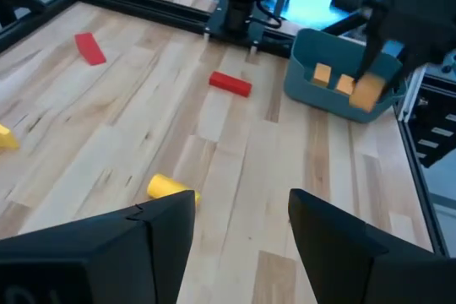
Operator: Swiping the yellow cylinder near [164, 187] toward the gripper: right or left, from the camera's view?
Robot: Right
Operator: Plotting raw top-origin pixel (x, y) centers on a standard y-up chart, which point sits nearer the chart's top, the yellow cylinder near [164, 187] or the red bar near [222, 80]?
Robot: The yellow cylinder
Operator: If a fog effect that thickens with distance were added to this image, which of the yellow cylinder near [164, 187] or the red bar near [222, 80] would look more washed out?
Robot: The red bar
